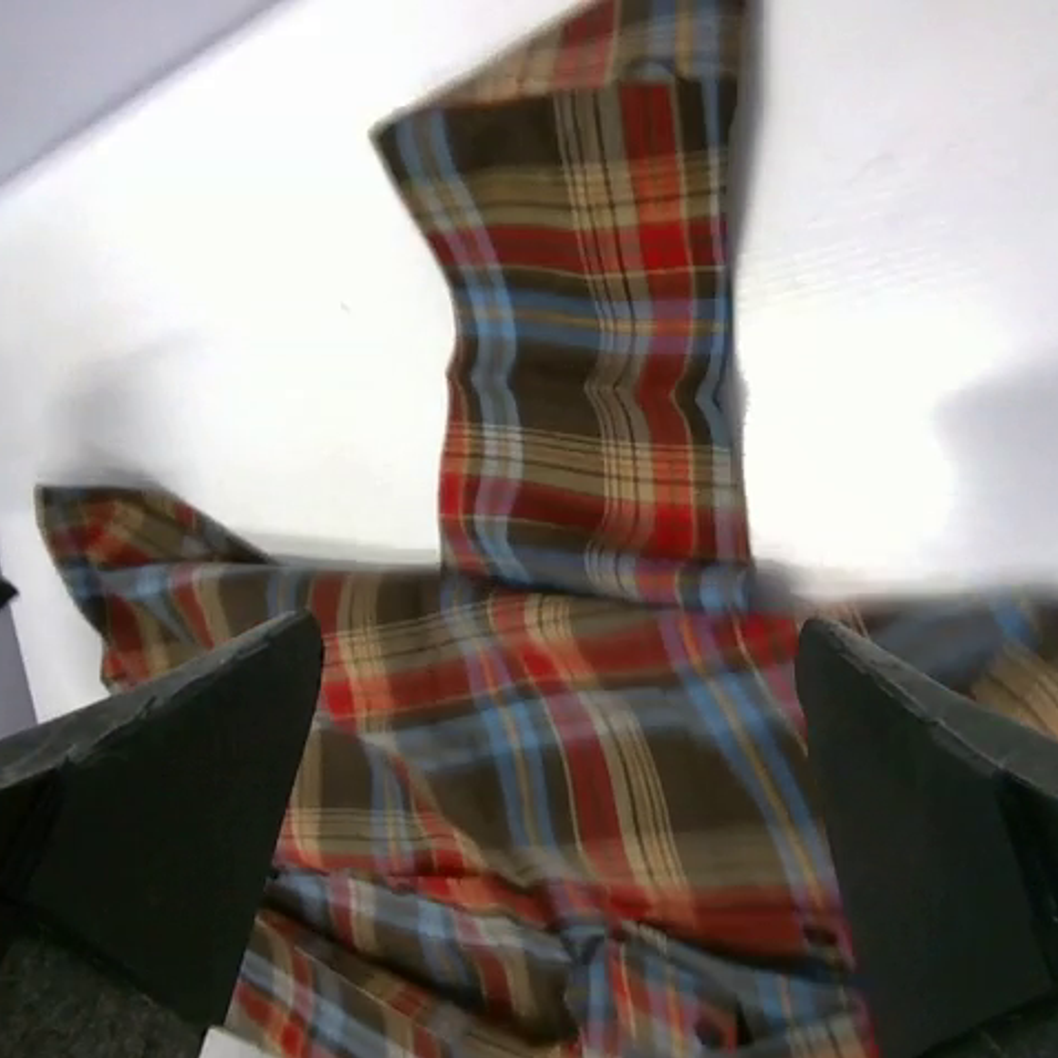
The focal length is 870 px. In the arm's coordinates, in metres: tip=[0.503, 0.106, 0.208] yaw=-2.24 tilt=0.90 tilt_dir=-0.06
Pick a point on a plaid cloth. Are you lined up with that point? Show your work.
Plaid cloth: pixel (552, 853)
Spot straight below the gripper: (892, 507)
Error right in the picture ≈ -0.131 m
Error up in the picture ≈ -0.161 m
Picture right, in the arm's axes = (cos(yaw), sin(yaw)) = (cos(-2.24), sin(-2.24)) = (-0.620, -0.784)
Picture up, in the arm's axes = (-sin(yaw), cos(yaw)) = (0.784, -0.620)
Move = error right × picture right + error up × picture up = -0.131 × (-0.620, -0.784) + (-0.161) × (0.784, -0.620) = (-0.045, 0.203) m
Goal = tip + move = (0.503, 0.106) + (-0.045, 0.203) = (0.458, 0.309) m
Length of the move = √((-0.045)² + 0.203²) = 0.208 m
Lined up (within 0.02 m)? 0.208 ≥ 0.02, so no
